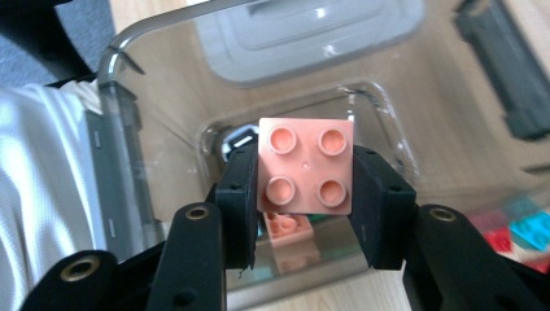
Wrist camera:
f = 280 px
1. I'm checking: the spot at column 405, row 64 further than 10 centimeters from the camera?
Yep.
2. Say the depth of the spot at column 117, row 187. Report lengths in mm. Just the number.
156
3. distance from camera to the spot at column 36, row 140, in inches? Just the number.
10.6
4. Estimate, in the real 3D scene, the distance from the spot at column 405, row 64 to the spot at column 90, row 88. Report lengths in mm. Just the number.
374
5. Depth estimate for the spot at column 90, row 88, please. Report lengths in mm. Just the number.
352
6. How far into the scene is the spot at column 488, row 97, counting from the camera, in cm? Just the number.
28.9
